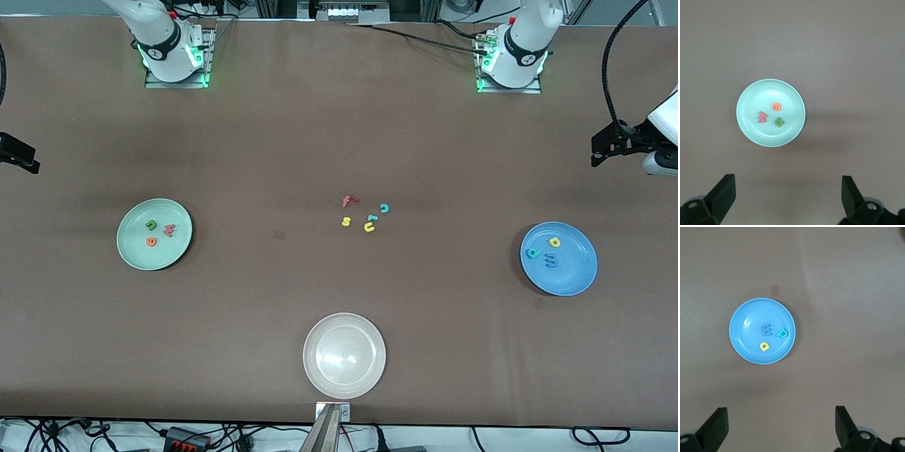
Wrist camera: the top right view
fingertips—the green plate @ (789, 96) distance? Tell me briefly.
I estimate 385 millimetres.
